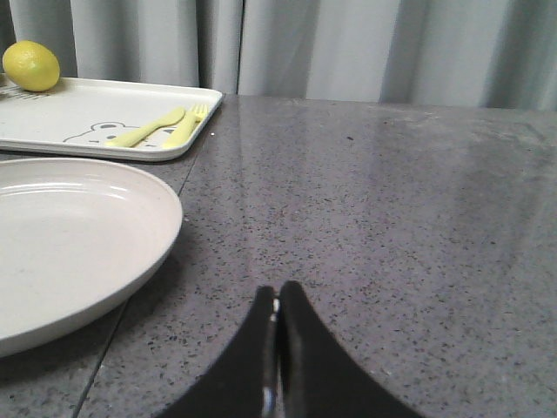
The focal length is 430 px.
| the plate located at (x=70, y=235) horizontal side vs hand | Left. |
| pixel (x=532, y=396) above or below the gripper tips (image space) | Below. |
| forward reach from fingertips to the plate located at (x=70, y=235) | 6.3 in. |
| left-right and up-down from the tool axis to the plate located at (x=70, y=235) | Left 5.5 in / down 2.1 in. |
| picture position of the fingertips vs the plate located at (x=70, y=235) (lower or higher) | Lower. |
